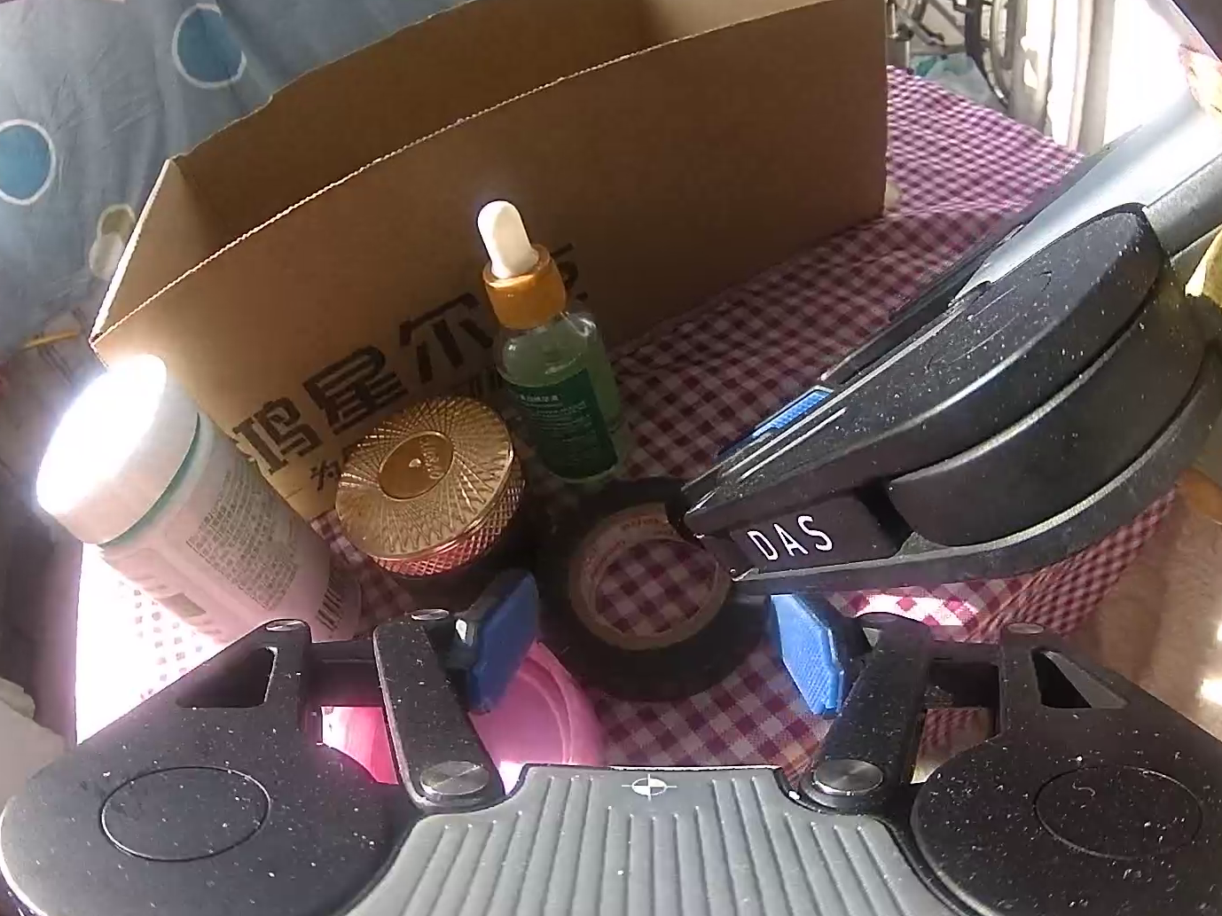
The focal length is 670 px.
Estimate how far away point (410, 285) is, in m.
0.18
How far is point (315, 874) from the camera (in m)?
0.04
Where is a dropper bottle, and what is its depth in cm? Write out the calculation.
Location: (553, 363)
Edges: (497, 356), (596, 325)
Apparent size = sqrt((596 - 497)^2 + (356 - 325)^2) = 104 px
True size: about 2.7 cm
Depth = focal length * true size / apparent size = 670 * 2.7 / 104 = 17.4 cm
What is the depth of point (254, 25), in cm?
101.1
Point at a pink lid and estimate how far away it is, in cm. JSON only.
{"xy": [544, 723], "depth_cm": 15.2}
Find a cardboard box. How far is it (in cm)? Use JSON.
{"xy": [682, 122], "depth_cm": 18.8}
